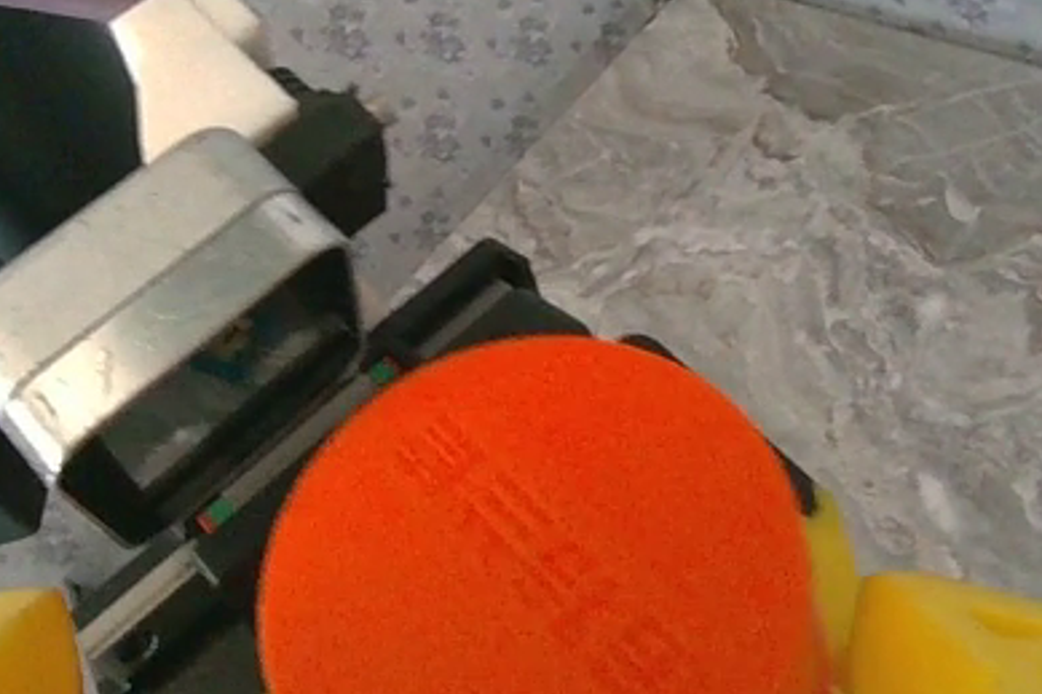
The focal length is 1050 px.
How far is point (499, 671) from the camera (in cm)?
8.1
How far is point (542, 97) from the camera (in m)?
0.929
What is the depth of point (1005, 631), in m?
0.078
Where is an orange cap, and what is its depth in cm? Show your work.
Position in the image: (545, 663)
Endpoints: (258, 606), (810, 606)
Apparent size = 810 - 258 = 552 px
True size ≈ 4.5 cm
Depth = focal length * true size / apparent size = 1050 * 4.5 / 552 = 8.6 cm
